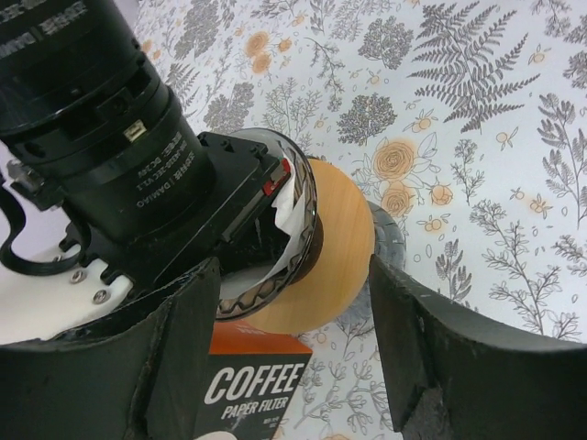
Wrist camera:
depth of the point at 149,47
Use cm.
66.8 centimeters

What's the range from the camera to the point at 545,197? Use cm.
26.2 centimeters

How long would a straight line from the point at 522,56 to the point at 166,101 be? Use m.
0.306 meters

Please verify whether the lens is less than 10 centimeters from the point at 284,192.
no

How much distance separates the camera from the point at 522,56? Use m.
0.300 meters

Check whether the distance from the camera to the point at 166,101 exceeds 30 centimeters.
no

